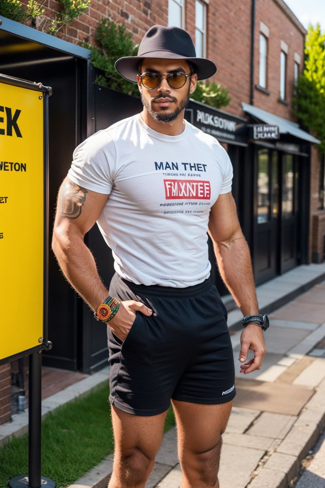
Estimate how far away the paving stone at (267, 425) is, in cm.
425.4
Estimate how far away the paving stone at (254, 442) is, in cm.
396.9
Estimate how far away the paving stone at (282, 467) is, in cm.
361.1
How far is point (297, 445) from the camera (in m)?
3.977
